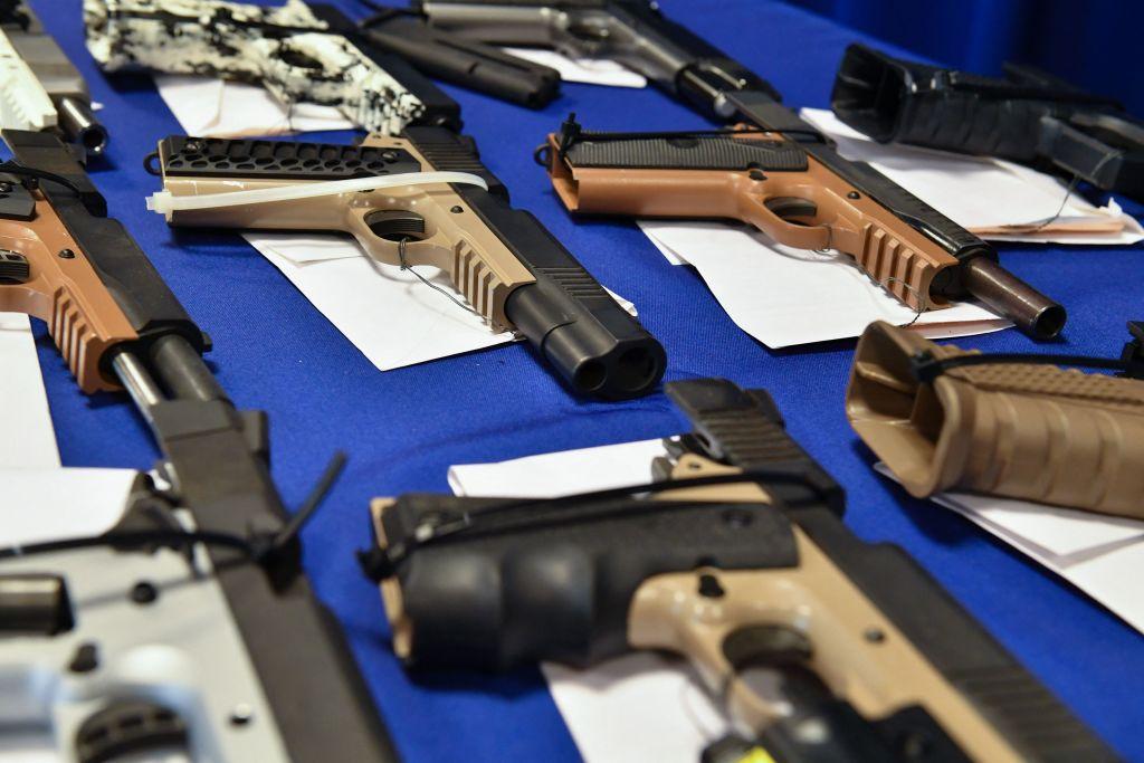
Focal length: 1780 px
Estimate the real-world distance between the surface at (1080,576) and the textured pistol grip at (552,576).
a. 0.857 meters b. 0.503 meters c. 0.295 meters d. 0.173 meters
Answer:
d.
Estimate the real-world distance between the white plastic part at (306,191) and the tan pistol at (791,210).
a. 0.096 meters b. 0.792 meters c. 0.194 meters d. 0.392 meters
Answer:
c.
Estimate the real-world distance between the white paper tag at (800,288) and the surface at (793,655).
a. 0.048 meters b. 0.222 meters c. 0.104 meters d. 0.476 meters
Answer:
b.
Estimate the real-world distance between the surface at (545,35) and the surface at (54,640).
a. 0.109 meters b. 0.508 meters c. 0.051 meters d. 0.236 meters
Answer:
b.
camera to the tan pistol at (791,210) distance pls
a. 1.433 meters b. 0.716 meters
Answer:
b.
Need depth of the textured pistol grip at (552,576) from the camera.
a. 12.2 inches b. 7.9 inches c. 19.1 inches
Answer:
c.
